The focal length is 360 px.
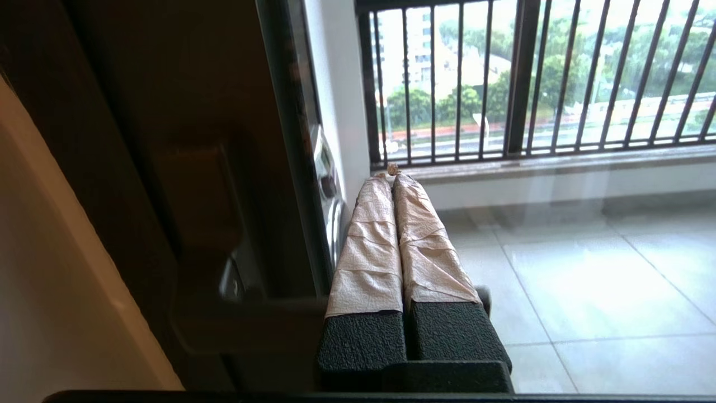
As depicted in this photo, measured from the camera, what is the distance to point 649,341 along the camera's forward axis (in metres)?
1.197

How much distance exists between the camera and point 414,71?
1527 mm

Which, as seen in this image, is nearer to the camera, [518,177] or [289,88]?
[289,88]

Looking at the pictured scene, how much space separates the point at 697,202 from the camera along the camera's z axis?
1.719m

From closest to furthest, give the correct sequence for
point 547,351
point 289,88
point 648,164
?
point 289,88
point 547,351
point 648,164

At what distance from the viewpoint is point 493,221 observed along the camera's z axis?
5.783 feet

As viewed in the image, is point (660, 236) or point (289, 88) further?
point (660, 236)

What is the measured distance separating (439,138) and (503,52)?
1.472ft

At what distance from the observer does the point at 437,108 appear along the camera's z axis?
1635 mm

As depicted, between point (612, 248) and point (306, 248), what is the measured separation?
173.7 cm

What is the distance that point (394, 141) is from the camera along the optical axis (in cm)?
173.5

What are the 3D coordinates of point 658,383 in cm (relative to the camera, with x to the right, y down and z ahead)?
(91.5, 54.1, 108.7)

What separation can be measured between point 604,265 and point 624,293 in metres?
0.146

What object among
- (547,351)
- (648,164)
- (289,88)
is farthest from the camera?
(648,164)

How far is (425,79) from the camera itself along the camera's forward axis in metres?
1.549

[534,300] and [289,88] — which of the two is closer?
[289,88]

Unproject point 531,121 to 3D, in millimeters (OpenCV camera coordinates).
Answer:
(801, -389, 1661)

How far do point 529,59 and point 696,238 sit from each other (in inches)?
41.95

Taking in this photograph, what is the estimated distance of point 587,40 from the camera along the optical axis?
1429 mm

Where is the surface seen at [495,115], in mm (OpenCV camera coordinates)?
(629, -415, 1654)

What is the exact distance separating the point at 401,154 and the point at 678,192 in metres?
1.383

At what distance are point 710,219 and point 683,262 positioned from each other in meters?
0.377

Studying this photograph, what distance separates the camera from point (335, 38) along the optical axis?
137.3cm
